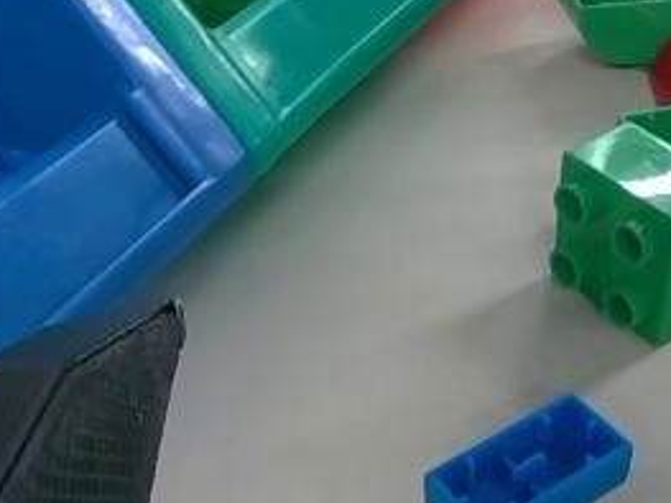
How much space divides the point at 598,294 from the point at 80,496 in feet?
0.490

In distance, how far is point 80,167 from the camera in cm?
17.8

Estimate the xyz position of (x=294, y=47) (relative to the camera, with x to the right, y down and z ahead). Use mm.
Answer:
(-9, -45, 224)

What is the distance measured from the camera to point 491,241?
0.230 meters

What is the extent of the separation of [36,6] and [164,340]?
115mm

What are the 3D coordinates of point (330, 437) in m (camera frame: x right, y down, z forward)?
(-0.001, 0.034, 0.186)

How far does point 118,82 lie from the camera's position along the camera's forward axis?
0.626 ft

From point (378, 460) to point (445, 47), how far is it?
0.531 feet

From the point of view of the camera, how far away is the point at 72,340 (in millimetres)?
86

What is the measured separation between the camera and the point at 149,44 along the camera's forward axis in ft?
0.635

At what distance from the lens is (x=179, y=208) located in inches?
7.28

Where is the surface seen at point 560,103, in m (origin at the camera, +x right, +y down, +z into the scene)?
(0.062, -0.041, 0.274)

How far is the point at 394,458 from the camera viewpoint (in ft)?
0.592

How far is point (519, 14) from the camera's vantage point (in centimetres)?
32.0

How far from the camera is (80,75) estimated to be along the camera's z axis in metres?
0.196

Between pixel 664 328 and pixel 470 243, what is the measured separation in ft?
0.171
